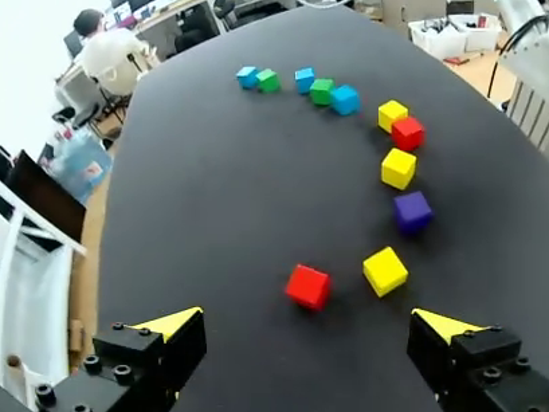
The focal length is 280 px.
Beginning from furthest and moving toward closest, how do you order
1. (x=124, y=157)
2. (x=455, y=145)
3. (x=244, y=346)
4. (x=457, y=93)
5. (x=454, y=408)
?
(x=124, y=157) > (x=457, y=93) > (x=455, y=145) > (x=244, y=346) > (x=454, y=408)

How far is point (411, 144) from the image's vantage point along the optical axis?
32.3 cm

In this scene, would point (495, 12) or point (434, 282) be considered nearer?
point (434, 282)

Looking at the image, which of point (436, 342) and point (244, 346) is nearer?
point (436, 342)

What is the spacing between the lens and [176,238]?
363 millimetres

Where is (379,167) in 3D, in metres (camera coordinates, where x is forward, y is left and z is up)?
(0.332, -0.129, 0.049)

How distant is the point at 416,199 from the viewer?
259 mm

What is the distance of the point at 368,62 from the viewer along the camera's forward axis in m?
0.47

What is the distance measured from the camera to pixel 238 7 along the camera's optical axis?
2.25 metres

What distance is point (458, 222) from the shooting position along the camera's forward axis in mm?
261

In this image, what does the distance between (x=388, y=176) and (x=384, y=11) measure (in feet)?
7.58

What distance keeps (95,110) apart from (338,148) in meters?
2.43

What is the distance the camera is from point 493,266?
0.724 feet

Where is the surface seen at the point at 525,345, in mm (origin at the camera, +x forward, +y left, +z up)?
(164, -236, -136)

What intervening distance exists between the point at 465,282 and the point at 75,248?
6.289ft

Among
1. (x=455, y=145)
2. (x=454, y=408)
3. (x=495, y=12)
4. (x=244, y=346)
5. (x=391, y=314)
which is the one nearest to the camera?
(x=454, y=408)

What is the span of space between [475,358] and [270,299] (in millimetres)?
238

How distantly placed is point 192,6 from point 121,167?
7.322ft

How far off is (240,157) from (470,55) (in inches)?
87.20

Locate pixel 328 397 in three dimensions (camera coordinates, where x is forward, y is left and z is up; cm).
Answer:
(20.8, -4.3, -17.2)

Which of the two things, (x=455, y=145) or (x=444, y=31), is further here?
(x=444, y=31)

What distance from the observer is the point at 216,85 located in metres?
0.57

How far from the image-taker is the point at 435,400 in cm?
17.4
